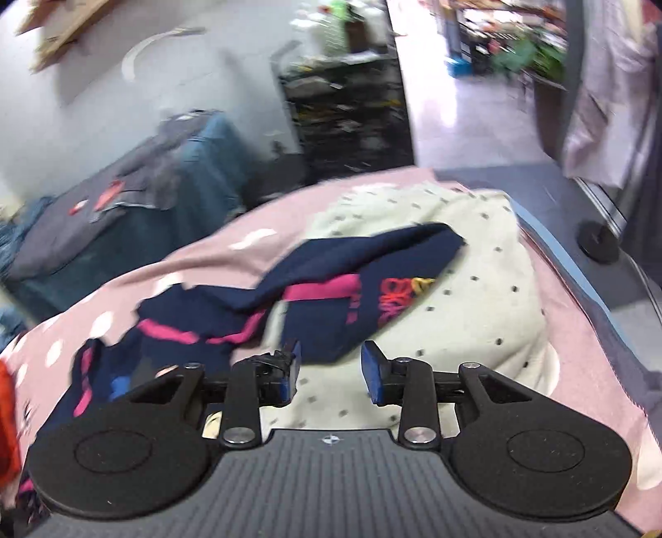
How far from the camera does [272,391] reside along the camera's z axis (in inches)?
3.50

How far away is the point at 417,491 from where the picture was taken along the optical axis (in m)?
0.041

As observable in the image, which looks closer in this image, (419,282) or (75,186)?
(419,282)

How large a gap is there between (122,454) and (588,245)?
1568mm

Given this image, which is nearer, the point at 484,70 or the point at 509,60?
the point at 509,60

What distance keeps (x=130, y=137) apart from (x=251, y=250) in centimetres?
147.8

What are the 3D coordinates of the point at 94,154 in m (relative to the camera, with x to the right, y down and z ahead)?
(-1.403, -0.689, 1.347)

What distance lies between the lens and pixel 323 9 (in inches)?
25.39

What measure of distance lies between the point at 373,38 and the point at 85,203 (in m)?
1.310

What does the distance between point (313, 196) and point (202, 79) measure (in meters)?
1.129

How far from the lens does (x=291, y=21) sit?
93.2 centimetres

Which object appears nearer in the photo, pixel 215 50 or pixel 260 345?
pixel 260 345

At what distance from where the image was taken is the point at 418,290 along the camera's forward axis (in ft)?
0.621

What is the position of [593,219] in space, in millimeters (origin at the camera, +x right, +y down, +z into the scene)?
(1352, -267, 1171)

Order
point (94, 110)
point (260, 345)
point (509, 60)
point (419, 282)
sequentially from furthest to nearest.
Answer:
1. point (509, 60)
2. point (94, 110)
3. point (260, 345)
4. point (419, 282)

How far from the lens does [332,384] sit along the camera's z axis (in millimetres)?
182

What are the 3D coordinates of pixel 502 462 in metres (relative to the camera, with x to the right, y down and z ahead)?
(0.032, 0.036, 0.044)

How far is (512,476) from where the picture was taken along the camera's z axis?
4.0cm

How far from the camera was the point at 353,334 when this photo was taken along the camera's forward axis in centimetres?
18.6

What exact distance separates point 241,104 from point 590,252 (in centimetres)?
169.1

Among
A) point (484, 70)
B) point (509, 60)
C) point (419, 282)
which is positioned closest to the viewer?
point (419, 282)

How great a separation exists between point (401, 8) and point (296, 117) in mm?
4071

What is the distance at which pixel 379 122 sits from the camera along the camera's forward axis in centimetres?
82.3
